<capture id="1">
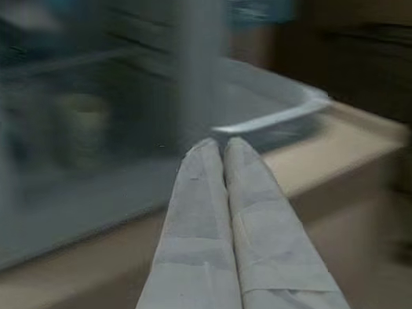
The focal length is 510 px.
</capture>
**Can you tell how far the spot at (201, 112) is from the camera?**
75.2 cm

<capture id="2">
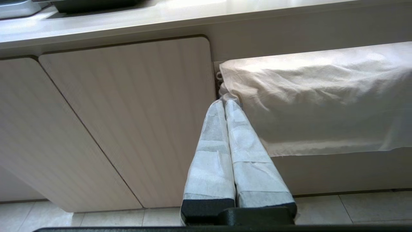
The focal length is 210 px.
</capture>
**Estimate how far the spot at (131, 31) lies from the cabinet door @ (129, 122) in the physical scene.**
28.2 cm

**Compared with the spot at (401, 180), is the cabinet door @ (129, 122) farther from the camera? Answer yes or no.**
no

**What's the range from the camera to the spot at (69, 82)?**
53.1 cm

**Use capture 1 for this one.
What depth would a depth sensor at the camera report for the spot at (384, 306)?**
189.2 cm

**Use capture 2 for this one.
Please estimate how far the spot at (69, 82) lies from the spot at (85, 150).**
29.2 cm

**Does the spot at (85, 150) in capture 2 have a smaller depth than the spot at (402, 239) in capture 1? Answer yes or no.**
yes

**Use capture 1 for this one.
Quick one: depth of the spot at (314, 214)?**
82.7 cm

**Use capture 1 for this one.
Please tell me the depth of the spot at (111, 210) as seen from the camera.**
72.2 cm

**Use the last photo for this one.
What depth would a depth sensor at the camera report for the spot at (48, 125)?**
64.3 cm

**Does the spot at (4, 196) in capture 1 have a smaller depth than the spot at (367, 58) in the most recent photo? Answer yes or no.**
yes

